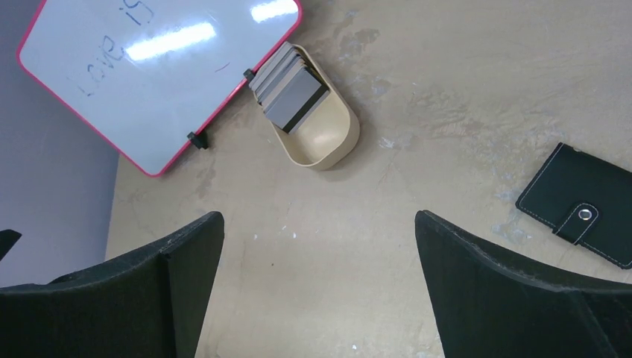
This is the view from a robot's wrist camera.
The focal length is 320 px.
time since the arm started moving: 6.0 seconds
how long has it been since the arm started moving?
it's been 6.0 seconds since the arm started moving.
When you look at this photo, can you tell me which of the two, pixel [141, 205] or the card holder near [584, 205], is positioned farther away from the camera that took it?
pixel [141, 205]
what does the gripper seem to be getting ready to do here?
pick up something from the table
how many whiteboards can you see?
just one
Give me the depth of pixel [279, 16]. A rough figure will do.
47 cm
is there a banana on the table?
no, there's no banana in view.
